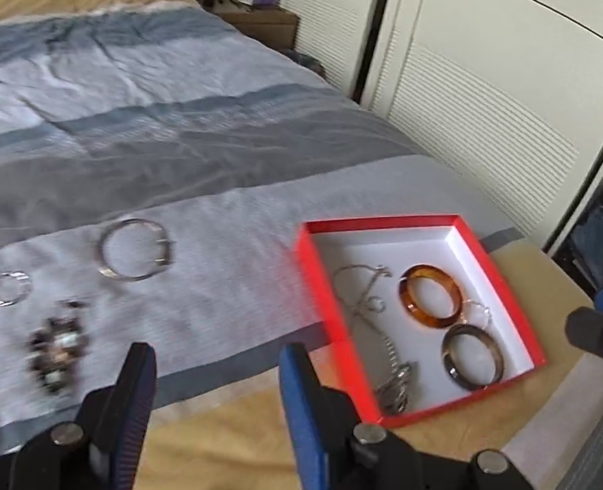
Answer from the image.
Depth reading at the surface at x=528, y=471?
Somewhere near 0.297m.
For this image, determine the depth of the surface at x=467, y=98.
Somewhere near 1.204m.
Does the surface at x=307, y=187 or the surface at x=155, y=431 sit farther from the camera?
That's the surface at x=307, y=187.
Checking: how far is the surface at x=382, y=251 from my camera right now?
I'd estimate 0.455m.
